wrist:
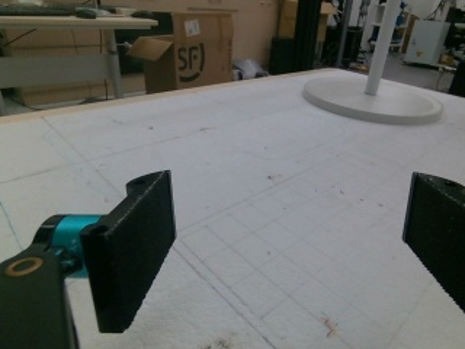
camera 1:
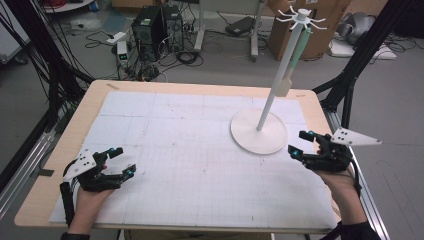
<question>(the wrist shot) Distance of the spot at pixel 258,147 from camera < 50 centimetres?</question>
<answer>yes</answer>
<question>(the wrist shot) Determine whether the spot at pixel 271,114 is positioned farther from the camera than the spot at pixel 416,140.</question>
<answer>yes</answer>
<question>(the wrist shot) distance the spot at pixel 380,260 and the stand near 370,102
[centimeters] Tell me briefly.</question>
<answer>Just about 33.7 centimetres.</answer>
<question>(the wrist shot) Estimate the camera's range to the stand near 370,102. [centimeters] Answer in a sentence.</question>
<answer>I'd say 45.5 centimetres.</answer>
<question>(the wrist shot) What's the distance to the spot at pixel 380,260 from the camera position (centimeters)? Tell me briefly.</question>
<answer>Somewhere near 18.3 centimetres.</answer>
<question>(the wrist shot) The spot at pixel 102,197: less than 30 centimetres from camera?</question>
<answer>yes</answer>
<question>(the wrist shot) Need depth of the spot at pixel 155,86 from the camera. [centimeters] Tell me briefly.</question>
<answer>Maybe 198.1 centimetres.</answer>
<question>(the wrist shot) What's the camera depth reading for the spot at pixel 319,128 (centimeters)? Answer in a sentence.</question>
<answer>Its depth is about 38.1 centimetres.</answer>
